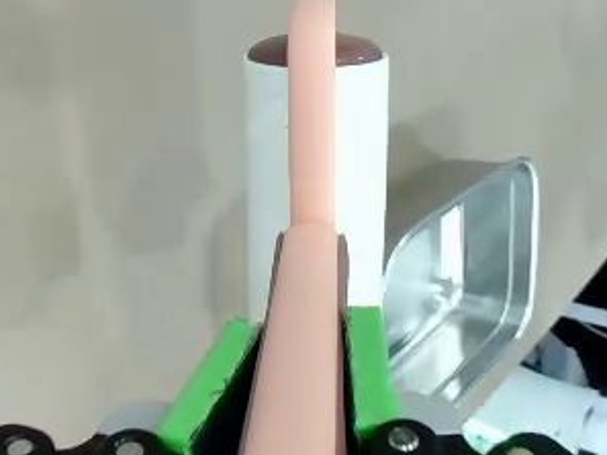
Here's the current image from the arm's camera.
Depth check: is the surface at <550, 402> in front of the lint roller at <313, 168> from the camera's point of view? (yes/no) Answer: No
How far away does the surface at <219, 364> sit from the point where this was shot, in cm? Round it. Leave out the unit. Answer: 14
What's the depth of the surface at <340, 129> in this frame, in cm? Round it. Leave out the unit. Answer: 19
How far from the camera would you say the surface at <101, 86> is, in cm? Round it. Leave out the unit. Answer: 26
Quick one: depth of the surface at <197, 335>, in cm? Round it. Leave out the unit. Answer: 32
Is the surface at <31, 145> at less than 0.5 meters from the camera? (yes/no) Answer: Yes
